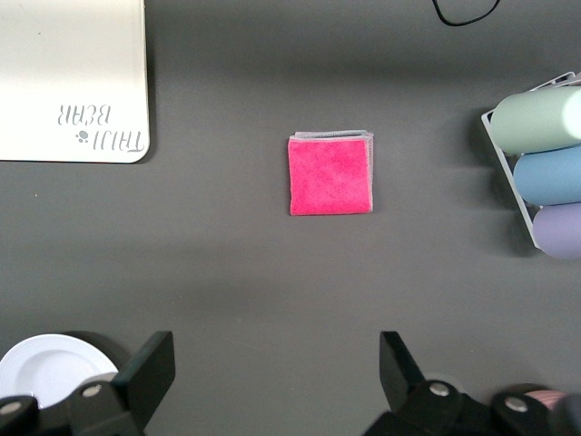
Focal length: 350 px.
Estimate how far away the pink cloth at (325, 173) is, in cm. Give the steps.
Actual size ~ 11.9 cm
Edges: (290, 174), (372, 172)
Size in pixels = sqrt((372 - 290)**2 + (174 - 172)**2) = 82 px
Distance = focal length * actual size / size in pixels = 350 * 11.9 / 82 = 50.8 cm
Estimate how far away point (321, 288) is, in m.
0.560
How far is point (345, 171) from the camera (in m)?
0.511
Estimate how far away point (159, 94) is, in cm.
52.2
